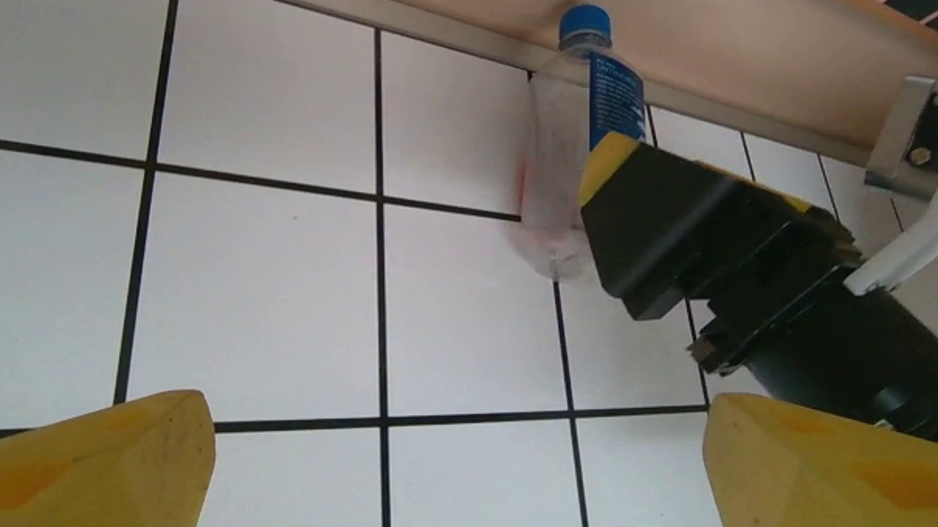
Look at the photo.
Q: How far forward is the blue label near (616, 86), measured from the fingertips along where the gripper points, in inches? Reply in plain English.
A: Ignoring sideways offset, the blue label near (616, 86) is ahead of the fingertips along the gripper's axis by 9.5 in.
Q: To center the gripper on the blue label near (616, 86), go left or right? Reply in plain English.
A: Relative to the end effector, the blue label near (616, 86) falls on the right.
